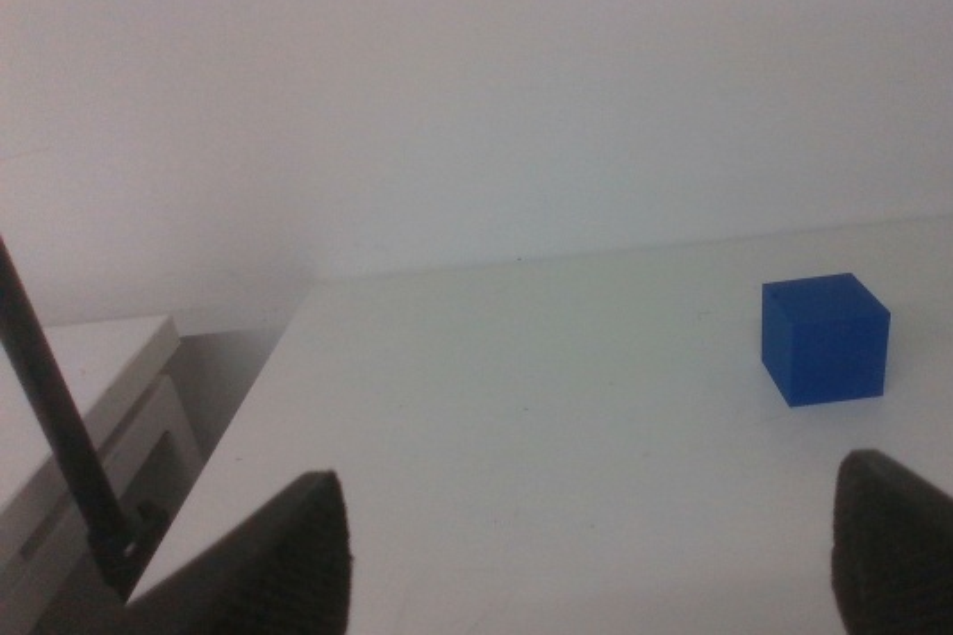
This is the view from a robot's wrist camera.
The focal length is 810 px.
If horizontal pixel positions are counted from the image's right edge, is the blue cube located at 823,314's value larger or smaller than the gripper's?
Smaller.

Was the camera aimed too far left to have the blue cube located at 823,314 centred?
Yes.

